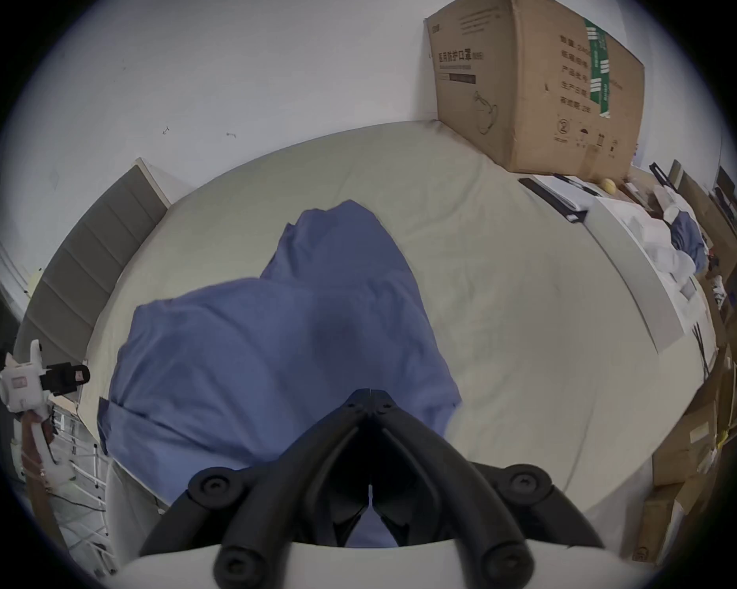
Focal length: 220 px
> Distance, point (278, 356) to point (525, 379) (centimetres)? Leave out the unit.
26.5
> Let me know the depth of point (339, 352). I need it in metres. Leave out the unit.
0.227
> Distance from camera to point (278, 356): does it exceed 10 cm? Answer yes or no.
Yes.
